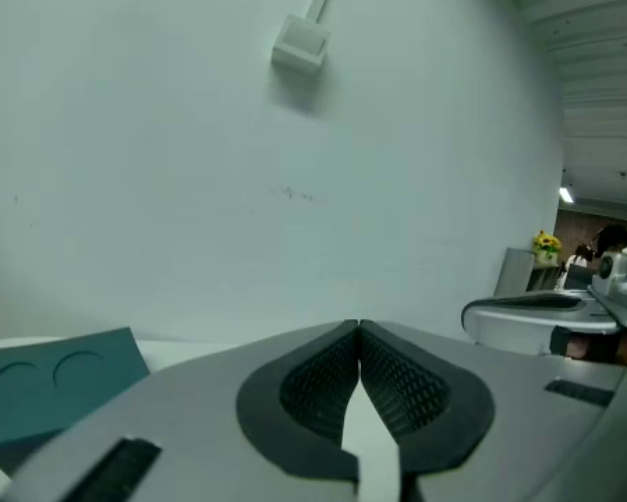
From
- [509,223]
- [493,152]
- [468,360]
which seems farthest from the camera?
[509,223]

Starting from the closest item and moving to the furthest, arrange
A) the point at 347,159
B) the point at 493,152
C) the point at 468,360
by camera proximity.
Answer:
the point at 468,360 < the point at 347,159 < the point at 493,152

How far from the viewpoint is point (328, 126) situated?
362 millimetres

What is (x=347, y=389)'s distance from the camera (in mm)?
100

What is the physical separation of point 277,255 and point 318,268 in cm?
9.0

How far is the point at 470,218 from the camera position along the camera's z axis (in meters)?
0.565

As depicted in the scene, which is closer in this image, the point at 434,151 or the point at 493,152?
the point at 434,151

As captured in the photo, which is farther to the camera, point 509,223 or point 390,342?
point 509,223

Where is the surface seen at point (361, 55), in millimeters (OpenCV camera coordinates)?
(85, -413, 322)

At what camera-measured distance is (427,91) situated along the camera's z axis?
0.387 metres

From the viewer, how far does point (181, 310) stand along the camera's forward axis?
39.4 cm

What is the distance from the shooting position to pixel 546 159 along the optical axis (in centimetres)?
69.6

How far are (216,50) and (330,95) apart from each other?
9.06 inches

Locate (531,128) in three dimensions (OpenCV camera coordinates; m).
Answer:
(1.049, -0.565, 0.574)

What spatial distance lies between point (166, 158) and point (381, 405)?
1.377ft

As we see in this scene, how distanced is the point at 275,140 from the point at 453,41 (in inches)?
25.20

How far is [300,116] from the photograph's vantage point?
34.3 centimetres

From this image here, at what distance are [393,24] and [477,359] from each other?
2.104ft

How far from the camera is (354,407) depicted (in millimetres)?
325

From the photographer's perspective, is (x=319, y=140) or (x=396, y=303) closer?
(x=319, y=140)

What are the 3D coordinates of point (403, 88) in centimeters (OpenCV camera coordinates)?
(20.0, -37.9, 37.1)

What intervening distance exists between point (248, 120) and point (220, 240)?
0.217 meters

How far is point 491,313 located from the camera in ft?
0.364
